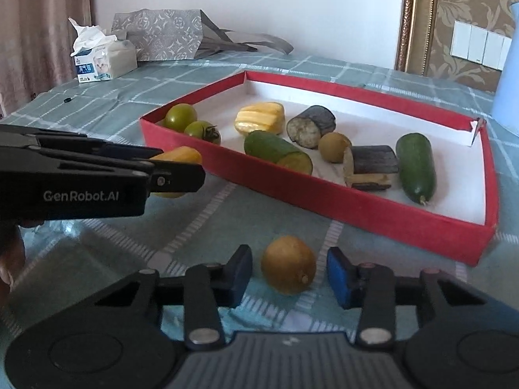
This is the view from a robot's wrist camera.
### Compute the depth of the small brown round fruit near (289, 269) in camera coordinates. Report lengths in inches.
around 5 in

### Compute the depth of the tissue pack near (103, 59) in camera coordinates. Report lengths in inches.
around 19 in

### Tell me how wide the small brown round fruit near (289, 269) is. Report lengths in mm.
around 27 mm

